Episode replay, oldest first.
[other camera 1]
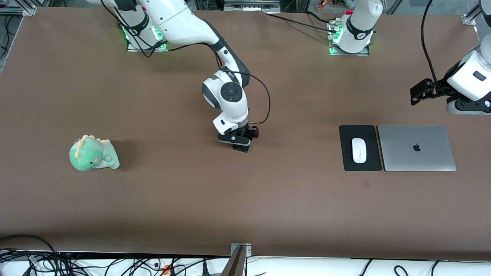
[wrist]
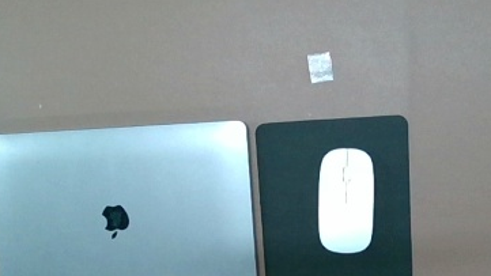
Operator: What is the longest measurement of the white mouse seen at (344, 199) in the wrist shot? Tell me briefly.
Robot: It measures roughly 11.4 centimeters.
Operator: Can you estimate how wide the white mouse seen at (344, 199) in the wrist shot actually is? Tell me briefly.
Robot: Approximately 5.9 centimeters.
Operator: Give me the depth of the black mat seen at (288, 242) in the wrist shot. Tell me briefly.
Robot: Roughly 58.3 centimeters.
